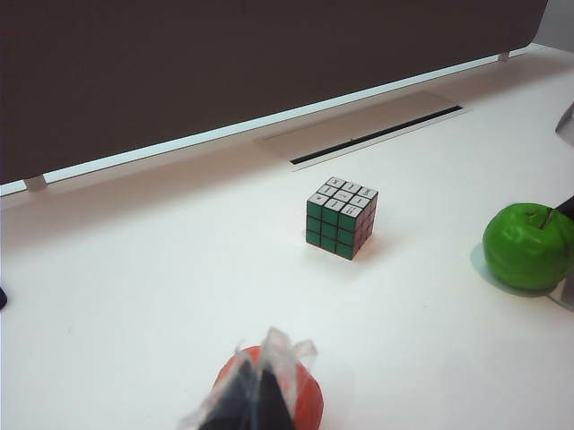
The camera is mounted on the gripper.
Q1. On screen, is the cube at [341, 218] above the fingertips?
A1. Yes.

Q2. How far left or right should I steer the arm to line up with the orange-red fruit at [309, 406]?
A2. Right: 18 millimeters.

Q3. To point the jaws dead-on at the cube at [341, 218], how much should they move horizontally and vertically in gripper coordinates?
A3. Right: 53 millimeters and down: 120 millimeters.

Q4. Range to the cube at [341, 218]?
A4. 407 millimeters.

